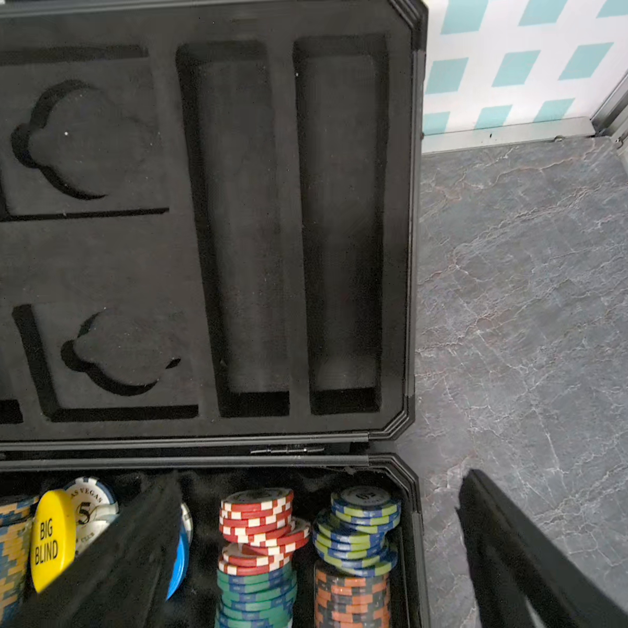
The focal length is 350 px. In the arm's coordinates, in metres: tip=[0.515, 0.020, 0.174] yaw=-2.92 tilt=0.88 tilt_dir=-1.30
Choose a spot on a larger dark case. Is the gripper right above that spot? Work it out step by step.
Larger dark case: at (120, 199)
Where the gripper would land: (327, 487)
Offset right in the image ~ -0.106 m
Offset up in the image ~ 0.127 m
Image right, in the arm's axes = (cos(yaw), sin(yaw)) = (cos(-2.92), sin(-2.92)) = (-0.976, -0.220)
Image up, in the arm's axes = (-sin(yaw), cos(yaw)) = (0.220, -0.976)
Move = offset right * image right + offset up * image up = -0.106 * (-0.976, -0.220) + 0.127 * (0.220, -0.976) = (0.131, -0.101) m
New position = tip + move = (0.515, 0.020) + (0.131, -0.101) = (0.646, -0.081) m
Distance to move = sqrt(0.131**2 + (-0.101)**2) = 0.165 m
Lined up (within 0.02 m)? 0.165 >= 0.02, so no
